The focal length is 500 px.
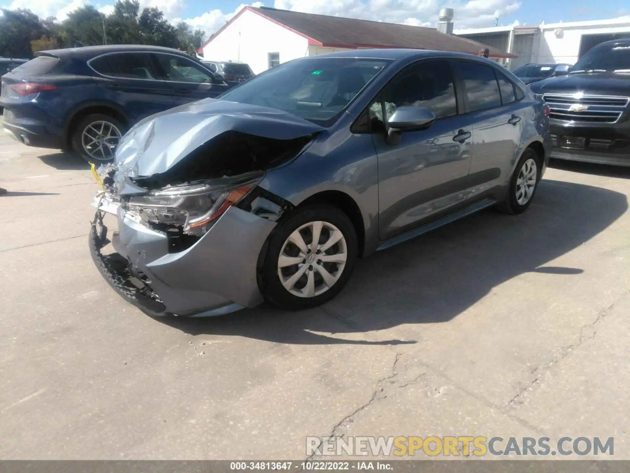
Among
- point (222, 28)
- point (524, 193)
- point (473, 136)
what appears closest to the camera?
point (473, 136)

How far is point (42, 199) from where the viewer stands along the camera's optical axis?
5805 mm

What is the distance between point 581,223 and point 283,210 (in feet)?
12.4

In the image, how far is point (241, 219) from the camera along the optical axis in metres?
2.85

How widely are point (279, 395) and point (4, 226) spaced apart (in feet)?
12.4

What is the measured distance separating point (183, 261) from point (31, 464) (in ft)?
3.81

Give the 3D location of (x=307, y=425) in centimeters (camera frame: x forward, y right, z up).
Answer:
(239, -3, -90)

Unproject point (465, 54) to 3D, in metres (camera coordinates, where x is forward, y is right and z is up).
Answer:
(4.45, 1.33, 1.61)

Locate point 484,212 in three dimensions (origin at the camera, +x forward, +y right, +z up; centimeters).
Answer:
(559, 189, 27)

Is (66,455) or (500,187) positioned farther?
(500,187)

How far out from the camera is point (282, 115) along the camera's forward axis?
133 inches

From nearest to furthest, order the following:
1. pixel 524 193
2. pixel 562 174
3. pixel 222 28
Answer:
pixel 524 193
pixel 562 174
pixel 222 28

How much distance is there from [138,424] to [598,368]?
2483 millimetres

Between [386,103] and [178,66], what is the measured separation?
18.6 feet

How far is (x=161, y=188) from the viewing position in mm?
2967

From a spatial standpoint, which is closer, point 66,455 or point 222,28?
point 66,455

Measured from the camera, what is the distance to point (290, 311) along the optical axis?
11.0 ft

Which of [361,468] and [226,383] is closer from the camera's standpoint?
[361,468]

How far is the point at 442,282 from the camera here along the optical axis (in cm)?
387

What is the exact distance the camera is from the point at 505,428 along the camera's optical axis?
238 centimetres

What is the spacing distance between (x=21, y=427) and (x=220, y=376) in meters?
0.95

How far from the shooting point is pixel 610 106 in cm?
692

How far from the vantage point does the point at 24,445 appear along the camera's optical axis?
7.34 feet
